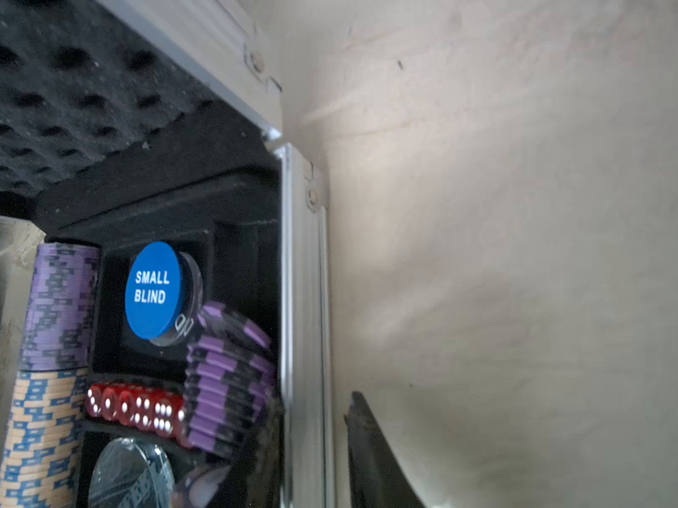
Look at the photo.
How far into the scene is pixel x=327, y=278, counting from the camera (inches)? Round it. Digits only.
5
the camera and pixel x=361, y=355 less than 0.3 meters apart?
yes
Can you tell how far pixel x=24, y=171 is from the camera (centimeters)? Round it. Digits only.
14
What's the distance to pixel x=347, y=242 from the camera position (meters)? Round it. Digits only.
0.13
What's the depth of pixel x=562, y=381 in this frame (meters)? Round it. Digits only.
0.09
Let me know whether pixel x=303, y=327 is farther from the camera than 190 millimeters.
no
